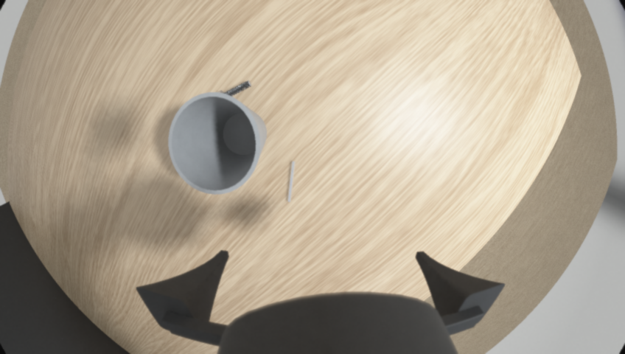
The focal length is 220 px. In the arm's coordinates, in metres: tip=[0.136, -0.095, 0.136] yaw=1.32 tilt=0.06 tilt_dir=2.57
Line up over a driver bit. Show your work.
Driver bit: at (291, 181)
Where the gripper would land: (315, 184)
Gap right in the picture: about -0.025 m
Gap up in the picture: about 0.005 m
Picture right, in the arm's axes = (cos(yaw), sin(yaw)) = (cos(1.32), sin(1.32)) = (0.248, 0.969)
Picture up, in the arm's axes = (-sin(yaw), cos(yaw)) = (-0.969, 0.248)
Move = gap right * picture right + gap up * picture up = -0.025 * (0.248, 0.969) + 0.005 * (-0.969, 0.248) = (-0.011, -0.023) m
Target = tip + move = (0.136, -0.095) + (-0.011, -0.023) = (0.125, -0.118) m
Length of the move = sqrt((-0.011)^2 + (-0.023)^2) = 0.025 m
Lined up already (within 0.02 m)? 0.025 >= 0.02, so no
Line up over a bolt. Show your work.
Bolt: at (237, 88)
Where the gripper would land: (315, 184)
Gap right in the picture: about -0.079 m
Gap up in the picture: about 0.100 m
Picture right, in the arm's axes = (cos(yaw), sin(yaw)) = (cos(1.32), sin(1.32)) = (0.248, 0.969)
Picture up, in the arm's axes = (-sin(yaw), cos(yaw)) = (-0.969, 0.248)
Move = gap right * picture right + gap up * picture up = -0.079 * (0.248, 0.969) + 0.100 * (-0.969, 0.248) = (-0.116, -0.052) m
Target = tip + move = (0.136, -0.095) + (-0.116, -0.052) = (0.020, -0.147) m
Length of the move = sqrt((-0.116)^2 + (-0.052)^2) = 0.127 m
Lined up already (within 0.02 m)? 0.127 >= 0.02, so no
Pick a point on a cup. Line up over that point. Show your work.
Cup: at (216, 142)
Where the gripper would land: (315, 184)
Gap right in the picture: about -0.099 m
Gap up in the picture: about 0.048 m
Picture right, in the arm's axes = (cos(yaw), sin(yaw)) = (cos(1.32), sin(1.32)) = (0.248, 0.969)
Picture up, in the arm's axes = (-sin(yaw), cos(yaw)) = (-0.969, 0.248)
Move = gap right * picture right + gap up * picture up = -0.099 * (0.248, 0.969) + 0.048 * (-0.969, 0.248) = (-0.071, -0.084) m
Target = tip + move = (0.136, -0.095) + (-0.071, -0.084) = (0.065, -0.179) m
Length of the move = sqrt((-0.071)^2 + (-0.084)^2) = 0.110 m
Lined up already (within 0.02 m)? 0.110 >= 0.02, so no
